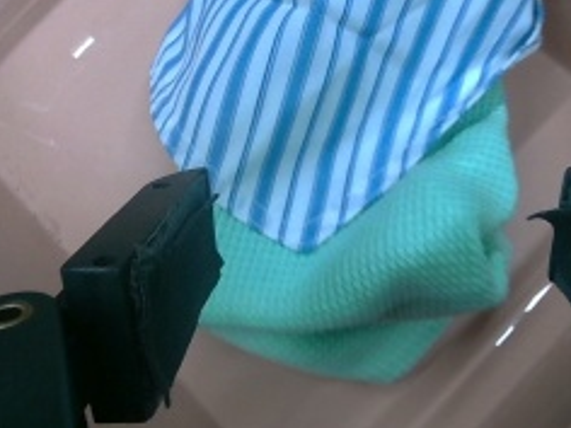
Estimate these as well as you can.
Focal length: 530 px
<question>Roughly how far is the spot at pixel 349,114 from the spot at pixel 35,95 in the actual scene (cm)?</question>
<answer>Looks like 13.9 cm.</answer>
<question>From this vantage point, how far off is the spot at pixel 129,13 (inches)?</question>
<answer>About 8.7 in from the camera.</answer>
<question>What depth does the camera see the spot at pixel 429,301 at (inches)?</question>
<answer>Maybe 5.5 in.</answer>
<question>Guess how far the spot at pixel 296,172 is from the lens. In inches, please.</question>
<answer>It's roughly 6.4 in from the lens.</answer>
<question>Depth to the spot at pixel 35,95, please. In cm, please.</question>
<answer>Approximately 22.5 cm.</answer>
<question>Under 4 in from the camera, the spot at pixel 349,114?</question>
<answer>no</answer>
